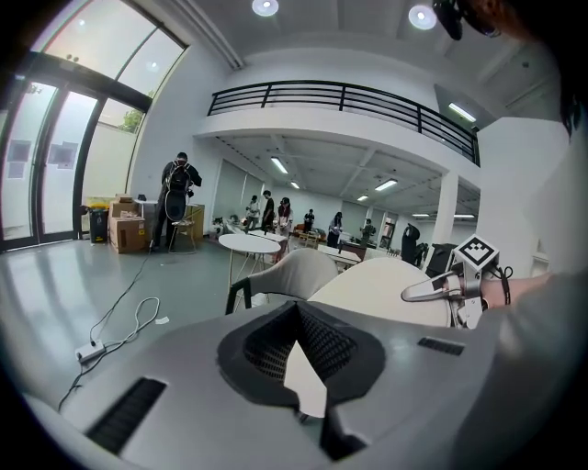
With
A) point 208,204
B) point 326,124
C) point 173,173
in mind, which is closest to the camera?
point 173,173

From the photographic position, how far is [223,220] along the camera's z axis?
4409 mm

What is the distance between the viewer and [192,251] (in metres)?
2.130

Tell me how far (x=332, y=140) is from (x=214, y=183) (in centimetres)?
332.1

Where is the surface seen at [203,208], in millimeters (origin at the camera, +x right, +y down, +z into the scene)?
(-2379, -692, 3286)

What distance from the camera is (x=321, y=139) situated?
2.488m

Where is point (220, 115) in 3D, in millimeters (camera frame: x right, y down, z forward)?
(-1558, -2589, 2241)

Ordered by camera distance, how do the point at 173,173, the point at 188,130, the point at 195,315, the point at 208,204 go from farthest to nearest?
1. the point at 208,204
2. the point at 188,130
3. the point at 173,173
4. the point at 195,315

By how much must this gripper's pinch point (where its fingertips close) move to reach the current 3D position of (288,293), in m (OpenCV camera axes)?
(-0.031, 0.263, 0.606)

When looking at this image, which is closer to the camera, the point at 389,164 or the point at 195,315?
the point at 195,315

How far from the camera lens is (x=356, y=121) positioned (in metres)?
1.730

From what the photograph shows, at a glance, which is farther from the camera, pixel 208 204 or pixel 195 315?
pixel 208 204

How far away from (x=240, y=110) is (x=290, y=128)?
1.254 m

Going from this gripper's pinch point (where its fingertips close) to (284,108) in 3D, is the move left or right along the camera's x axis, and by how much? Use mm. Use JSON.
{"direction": "left", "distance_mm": 165}

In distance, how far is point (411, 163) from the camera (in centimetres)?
223.1

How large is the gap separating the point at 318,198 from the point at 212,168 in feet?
12.213

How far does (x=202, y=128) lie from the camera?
2377 mm

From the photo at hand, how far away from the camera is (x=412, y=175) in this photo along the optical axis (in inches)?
104.78

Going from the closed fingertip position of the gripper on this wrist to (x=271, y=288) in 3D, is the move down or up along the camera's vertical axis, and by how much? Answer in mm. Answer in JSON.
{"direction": "down", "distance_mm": 226}

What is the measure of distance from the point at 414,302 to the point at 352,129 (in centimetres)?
248.7

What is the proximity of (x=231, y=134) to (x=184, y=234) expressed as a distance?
8.364 feet

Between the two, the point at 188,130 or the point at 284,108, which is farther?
the point at 188,130

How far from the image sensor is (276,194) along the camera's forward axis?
17.965 ft

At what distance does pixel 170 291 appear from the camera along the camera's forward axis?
3.514ft

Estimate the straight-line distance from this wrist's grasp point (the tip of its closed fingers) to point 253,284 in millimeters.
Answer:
574

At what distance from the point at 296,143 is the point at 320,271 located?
3.211 metres

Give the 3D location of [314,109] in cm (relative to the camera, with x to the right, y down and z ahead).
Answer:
(35.8, -210.1, 184.6)
